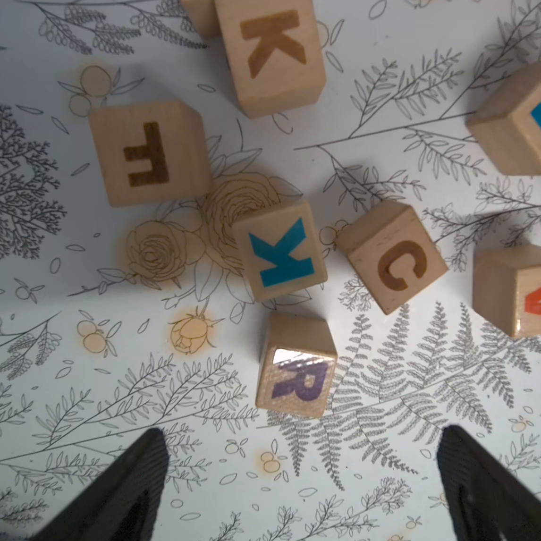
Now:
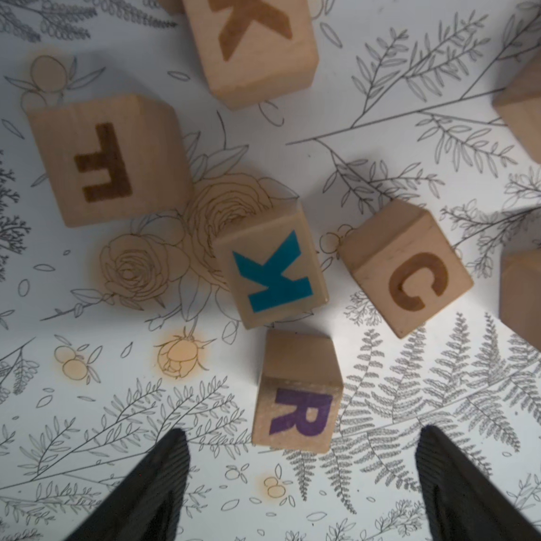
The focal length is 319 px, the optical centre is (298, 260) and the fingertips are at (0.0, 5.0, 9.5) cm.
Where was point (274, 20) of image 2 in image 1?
[292, 49]
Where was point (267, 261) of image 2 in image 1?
[277, 242]
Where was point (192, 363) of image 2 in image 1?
[201, 340]
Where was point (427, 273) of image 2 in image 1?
[410, 258]
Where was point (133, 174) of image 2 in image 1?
[171, 165]
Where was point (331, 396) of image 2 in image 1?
[326, 365]
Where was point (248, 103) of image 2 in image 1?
[264, 113]
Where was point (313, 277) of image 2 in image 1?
[315, 258]
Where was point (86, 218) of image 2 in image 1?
[129, 200]
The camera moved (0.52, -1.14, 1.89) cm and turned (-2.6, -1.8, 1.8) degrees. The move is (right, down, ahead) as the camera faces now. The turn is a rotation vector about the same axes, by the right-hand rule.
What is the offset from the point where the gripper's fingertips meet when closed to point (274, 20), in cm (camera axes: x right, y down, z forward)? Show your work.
Match in image 1: (292, 49)
Lens distortion: small
Without the rotation = (292, 49) rotated by (2.6, 1.8, -1.8) degrees = (295, 28)
Shift in x = 295 − 274 = 21 px
Pixels from centre = 295 − 298 = -3 px
Depth = (focal length × move right − pixels from centre × move ahead) ÷ shift = (319 × 0.52 − (-3) × 1.89) ÷ 21 = (165.88 − (-5.67)) ÷ 21 = 171.55 ÷ 21 = 8.2 cm
Right of the camera ≈ -0.6 cm
Down from the camera ≈ -5.8 cm
From the fingertips = (right, down, depth) − fingertips = (-0.6, -5.8, 8.2) − (0.0, 5.0, 9.5) = (-0.6, -10.8, -1.3) cm
Between the fingers? no
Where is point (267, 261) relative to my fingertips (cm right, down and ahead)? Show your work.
Match in image 1: (277, 242)
Lens distortion: small
Without the rotation = (277, 242) rotated by (2.6, 1.8, -1.8) degrees = (286, 228)
Shift in y = 228 − 261 = -33 px
Pixels from centre = 228 − 260 = -32 px
Depth = (focal length × move down − pixels from centre × move ahead) ÷ shift = (319 × (-1.14) − (-32) × 1.89) ÷ (-33) = (-363.66 − (-60.48)) ÷ (-33) = -303.18 ÷ (-33) = 9.2 cm
Right of the camera = (x − centre x) × depth ÷ focal length = (267 − 298) × 9.2 ÷ 319 = -0.9 cm
Down from the camera = (y − centre y) × depth ÷ focal length = (261 − 260) × 9.2 ÷ 319 = 0.0 cm
From the fingertips = (right, down, depth) − fingertips = (-0.9, 0.0, 9.2) − (0.0, 5.0, 9.5) = (-0.9, -5.0, -0.3) cm
Between the fingers? no
